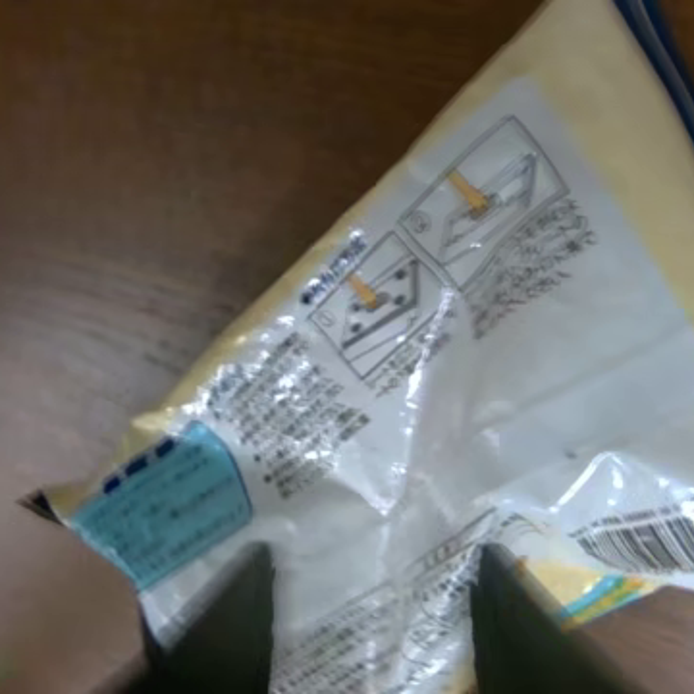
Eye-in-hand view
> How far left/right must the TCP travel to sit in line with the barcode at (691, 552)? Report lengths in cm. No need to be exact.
6 cm to the right
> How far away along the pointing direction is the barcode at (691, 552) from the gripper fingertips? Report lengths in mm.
24 mm
